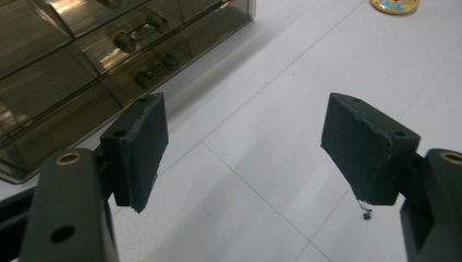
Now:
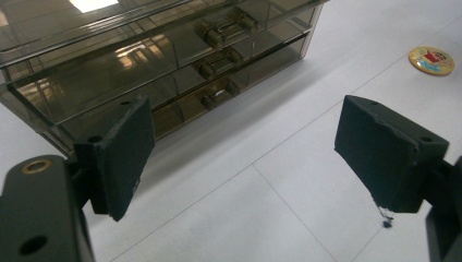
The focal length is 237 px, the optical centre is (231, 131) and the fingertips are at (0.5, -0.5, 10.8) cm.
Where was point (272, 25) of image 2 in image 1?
out of view
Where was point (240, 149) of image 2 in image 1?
[187, 127]
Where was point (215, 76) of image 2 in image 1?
[142, 49]
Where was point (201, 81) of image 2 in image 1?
[124, 55]
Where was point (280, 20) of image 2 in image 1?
out of view
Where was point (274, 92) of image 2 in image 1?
[223, 60]
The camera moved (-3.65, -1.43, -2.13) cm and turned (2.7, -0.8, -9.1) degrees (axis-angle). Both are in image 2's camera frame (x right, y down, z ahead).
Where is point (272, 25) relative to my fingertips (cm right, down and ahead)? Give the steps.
Match in image 1: out of view, so can't triangulate
Depth by eye ≈ 17.9 cm
Right of the camera = (x − centre x) × depth / focal length = (272 − 231) × 17.9 / 237 = 3.1 cm
Down from the camera = (y − centre y) × depth / focal length = (25 − 131) × 17.9 / 237 = -8.0 cm
From the fingertips = (right, down, depth) − fingertips = (3.1, -8.0, 17.9) − (0.5, -0.5, 10.8) = (2.6, -7.5, 7.1) cm
Between the fingers? no
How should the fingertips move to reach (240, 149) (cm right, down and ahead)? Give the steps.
Match in image 1: (187, 127)
Lens distortion: small
Corrected for the turn = (187, 127) rotated by (-2.7, 0.8, 9.1) degrees = (191, 131)
Disparity in x = 191 − 240 = -49 px
Pixels from centre = 191 − 231 = -40 px
Depth = (focal length × move right − pixels from centre × move ahead) / disparity = (237 × (-3.65) − (-40) × (-2.13)) / (-49) = (-865.05 − 85.2) / (-49) = -950.25 / (-49) = 19.4 cm
Right of the camera = (x − centre x) × depth / focal length = (240 − 231) × 19.4 / 237 = 0.7 cm
Down from the camera = (y − centre y) × depth / focal length = (149 − 131) × 19.4 / 237 = 1.5 cm
From the fingertips = (right, down, depth) − fingertips = (0.7, 1.5, 19.4) − (0.5, -0.5, 10.8) = (0.2, 2.0, 8.6) cm
Between the fingers? no
